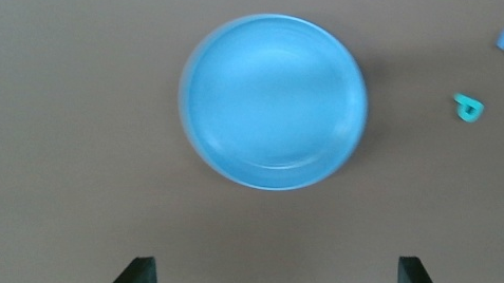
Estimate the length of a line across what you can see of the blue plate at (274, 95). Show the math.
True size ≈ 19.6 cm
Edge pixels: (273, 15), (273, 189)
Apparent size = 189 − 15 = 174 px
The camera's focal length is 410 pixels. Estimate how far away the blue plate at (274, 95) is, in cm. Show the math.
Distance = focal length × true size / apparent size = 410 × 19.6 / 174 = 46.2 cm
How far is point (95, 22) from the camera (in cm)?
44.7
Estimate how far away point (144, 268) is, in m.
0.139
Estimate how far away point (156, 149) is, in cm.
48.6
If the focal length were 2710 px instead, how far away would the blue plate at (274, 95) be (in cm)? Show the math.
Distance = focal length × true size / apparent size = 2710 × 19.6 / 174 = 305.3 cm
